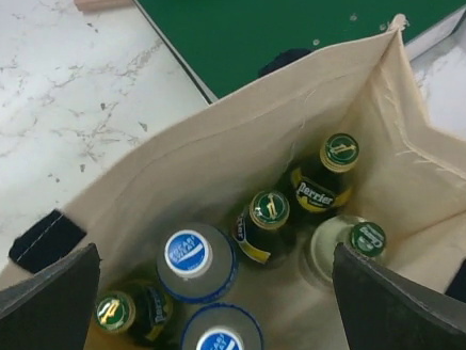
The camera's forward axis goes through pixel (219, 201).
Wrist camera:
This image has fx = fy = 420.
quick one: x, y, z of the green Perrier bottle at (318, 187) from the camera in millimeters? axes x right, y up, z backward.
84, 12, -356

